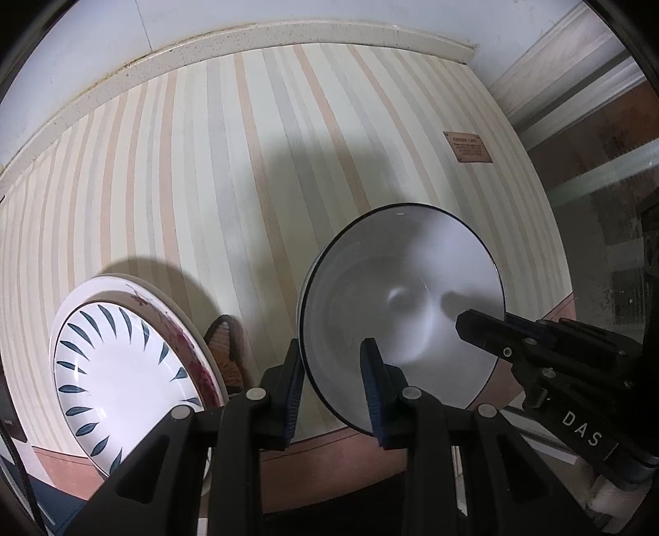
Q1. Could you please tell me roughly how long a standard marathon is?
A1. A standard marathon is about 42.2 kilometres long.

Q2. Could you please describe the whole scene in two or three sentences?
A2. A wide-angle view looks down on a table with a striped covering, where a white bowl with a dark rim sits near a stack of decorated dishes. Black gripper fingers reach in from the bottom and right edges. A pale wall runs along the top, and there is a glass-like panel at the right.

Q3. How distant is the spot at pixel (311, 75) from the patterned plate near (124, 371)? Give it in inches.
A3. 15 inches or so.

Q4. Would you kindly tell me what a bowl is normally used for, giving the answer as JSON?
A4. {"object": "bowl", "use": "holding or serving food"}

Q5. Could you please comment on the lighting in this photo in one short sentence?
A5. The scene is fairly well lit, with soft shadows on the table.

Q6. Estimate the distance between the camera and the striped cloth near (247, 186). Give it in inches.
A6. Somewhere near 9 inches.

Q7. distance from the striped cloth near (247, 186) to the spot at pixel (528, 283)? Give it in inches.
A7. About 14 inches, straight-line.

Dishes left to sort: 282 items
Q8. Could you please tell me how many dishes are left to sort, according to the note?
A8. 282 items

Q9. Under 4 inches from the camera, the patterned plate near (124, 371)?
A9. No

